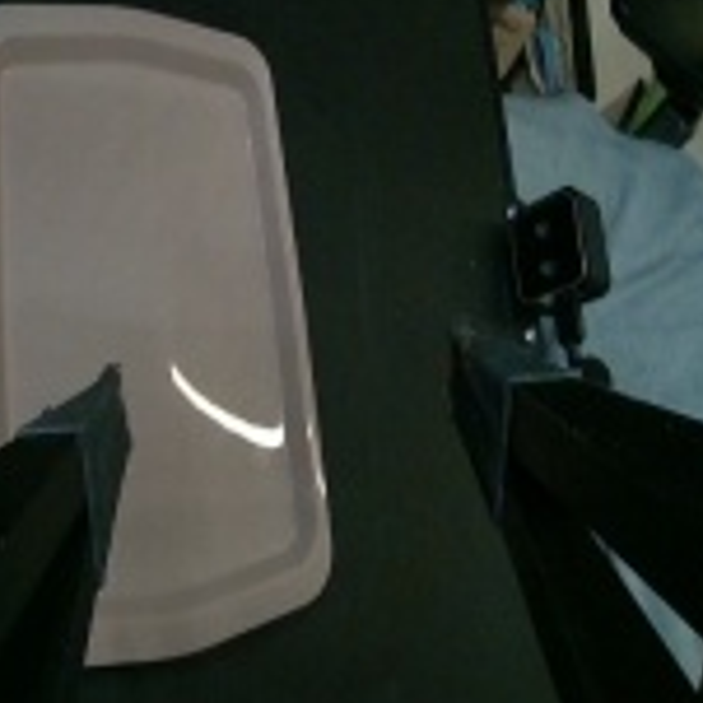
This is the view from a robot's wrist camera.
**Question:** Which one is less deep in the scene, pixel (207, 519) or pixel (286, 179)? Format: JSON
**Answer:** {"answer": "pixel (207, 519)"}

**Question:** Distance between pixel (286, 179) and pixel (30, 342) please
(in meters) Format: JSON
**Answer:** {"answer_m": 0.143}

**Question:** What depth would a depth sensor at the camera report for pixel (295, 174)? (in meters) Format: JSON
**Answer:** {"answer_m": 0.376}

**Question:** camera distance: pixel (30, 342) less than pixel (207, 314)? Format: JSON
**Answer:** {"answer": true}

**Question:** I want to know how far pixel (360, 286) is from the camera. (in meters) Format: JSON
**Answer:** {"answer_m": 0.384}

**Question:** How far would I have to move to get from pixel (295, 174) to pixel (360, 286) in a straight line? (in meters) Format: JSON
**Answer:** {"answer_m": 0.055}

